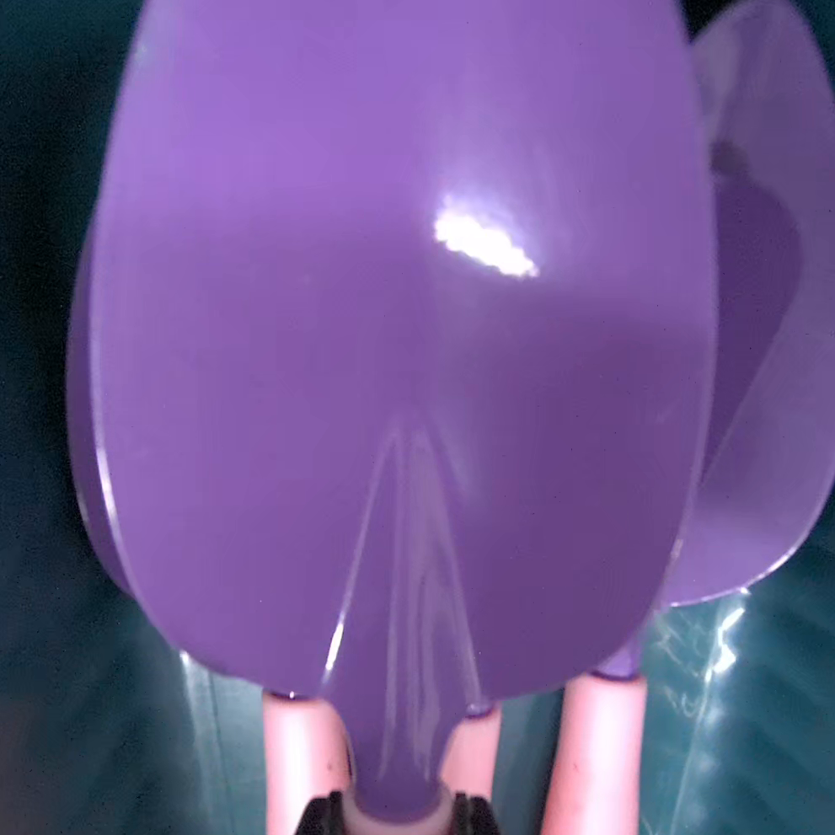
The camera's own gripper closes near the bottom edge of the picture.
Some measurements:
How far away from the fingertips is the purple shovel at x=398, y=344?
approx. 7.4 centimetres
